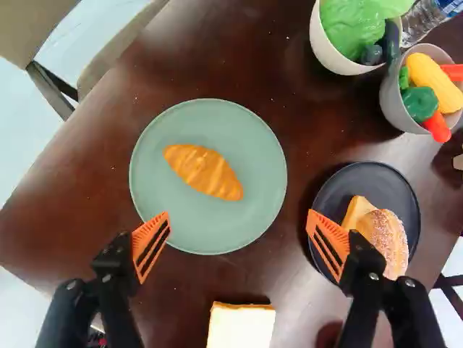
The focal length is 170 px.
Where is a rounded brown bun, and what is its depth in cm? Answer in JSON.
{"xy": [388, 239], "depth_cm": 27.2}
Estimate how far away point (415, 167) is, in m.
0.37
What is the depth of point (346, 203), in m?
0.34
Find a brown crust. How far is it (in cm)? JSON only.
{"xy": [240, 330], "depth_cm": 29.3}
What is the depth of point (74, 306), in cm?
9.0
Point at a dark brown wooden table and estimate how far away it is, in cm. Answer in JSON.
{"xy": [86, 167], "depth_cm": 27.4}
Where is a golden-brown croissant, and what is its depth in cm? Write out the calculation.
Location: (204, 172)
Endpoints: (162, 153), (241, 184)
Size in the image = sqrt((241 - 162)^2 + (184 - 153)^2) = 85 px
Physical size: about 13.3 cm
Distance = focal length * physical size / size in the image = 170 * 13.3 / 85 = 26.6 cm
